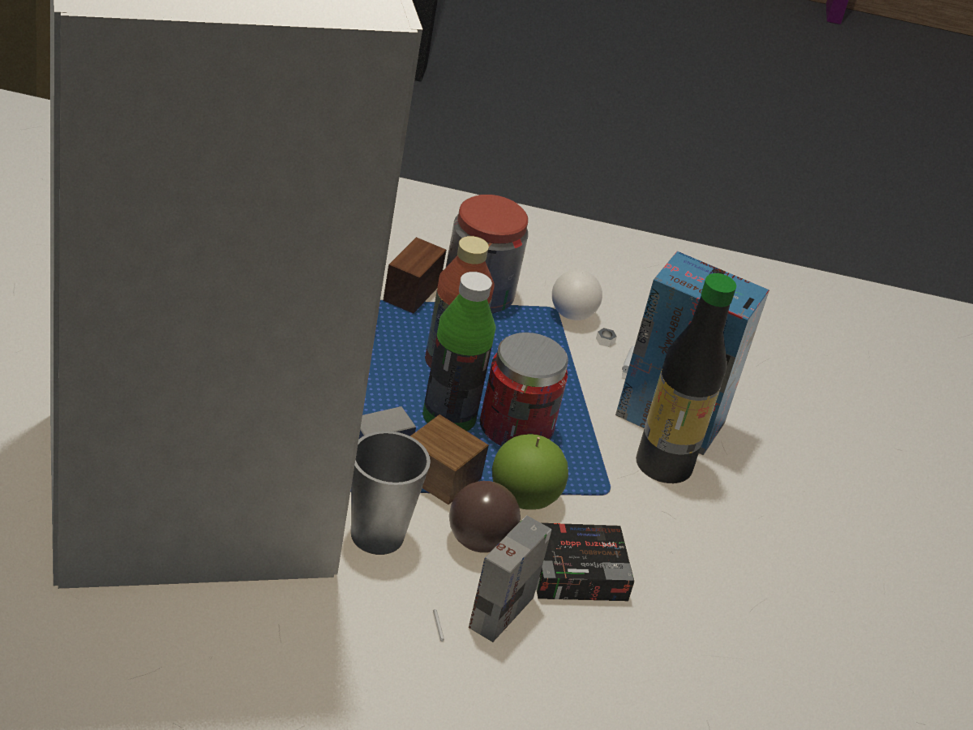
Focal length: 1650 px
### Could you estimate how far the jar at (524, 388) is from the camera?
About 1.61 m.

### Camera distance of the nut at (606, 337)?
About 1.83 m.

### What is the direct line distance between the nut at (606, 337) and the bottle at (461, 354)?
About 0.27 m.

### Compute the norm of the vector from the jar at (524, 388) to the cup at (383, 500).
About 0.21 m.

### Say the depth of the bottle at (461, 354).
About 1.61 m.

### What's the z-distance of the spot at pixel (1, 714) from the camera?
About 1.32 m.

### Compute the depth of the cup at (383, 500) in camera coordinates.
About 1.47 m.

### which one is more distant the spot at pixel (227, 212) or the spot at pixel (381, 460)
The spot at pixel (381, 460).

